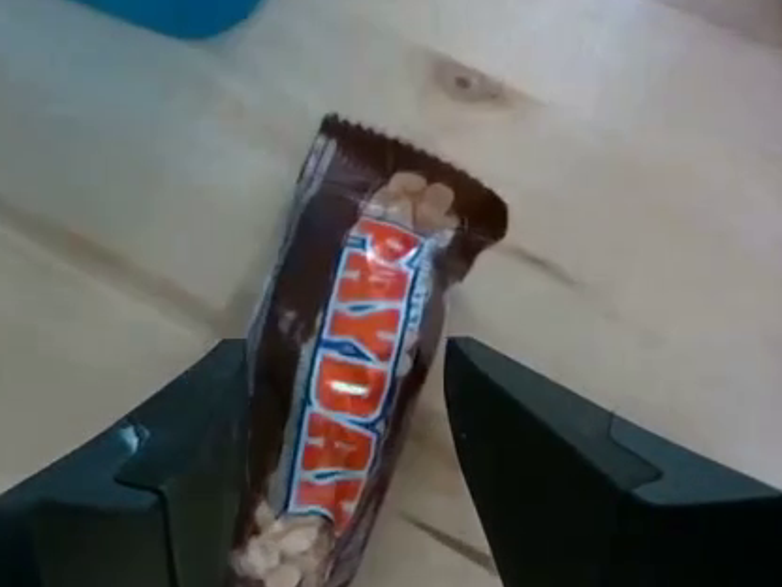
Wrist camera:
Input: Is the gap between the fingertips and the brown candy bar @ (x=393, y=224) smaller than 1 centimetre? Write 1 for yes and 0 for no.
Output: 0
